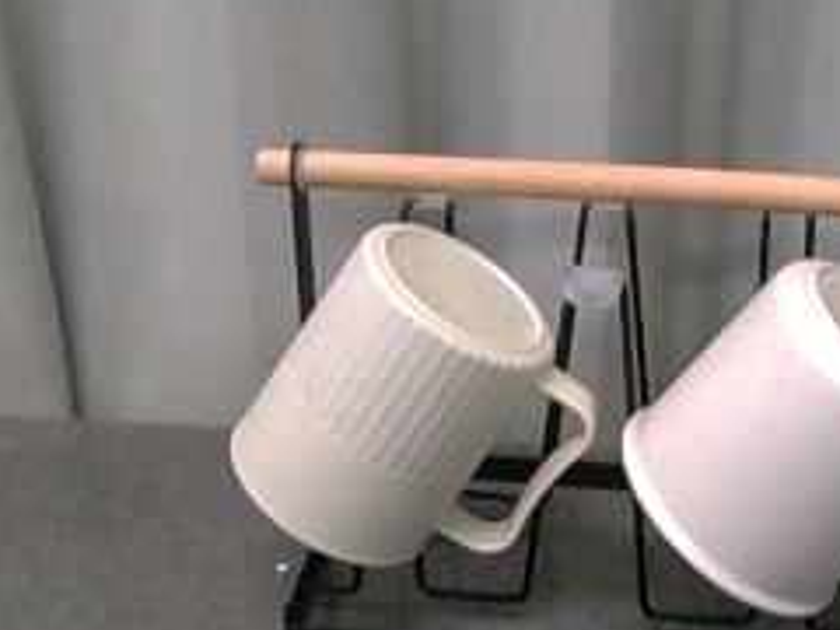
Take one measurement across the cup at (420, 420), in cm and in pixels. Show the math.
True size ~ 11.4 cm
Endpoints: (328, 554), (515, 284)
Apparent size = sqrt((515 - 328)**2 + (554 - 284)**2) = 328 px
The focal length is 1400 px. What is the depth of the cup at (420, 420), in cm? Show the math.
Distance = focal length * true size / apparent size = 1400 * 11.4 / 328 = 48.7 cm
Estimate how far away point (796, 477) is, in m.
0.439
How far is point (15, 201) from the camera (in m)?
0.640
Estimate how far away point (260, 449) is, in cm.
48.4
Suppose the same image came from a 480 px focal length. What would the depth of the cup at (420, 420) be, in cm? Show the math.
Distance = focal length * true size / apparent size = 480 * 11.4 / 328 = 16.7 cm
